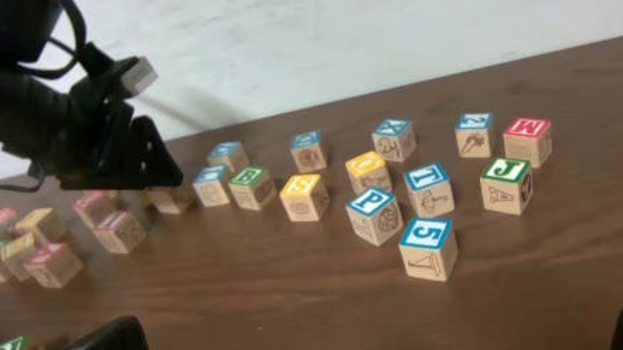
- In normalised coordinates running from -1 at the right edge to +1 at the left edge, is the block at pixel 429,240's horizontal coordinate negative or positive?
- negative
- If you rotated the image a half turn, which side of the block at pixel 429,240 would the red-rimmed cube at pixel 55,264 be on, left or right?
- right
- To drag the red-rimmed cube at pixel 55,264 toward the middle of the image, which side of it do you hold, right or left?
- right
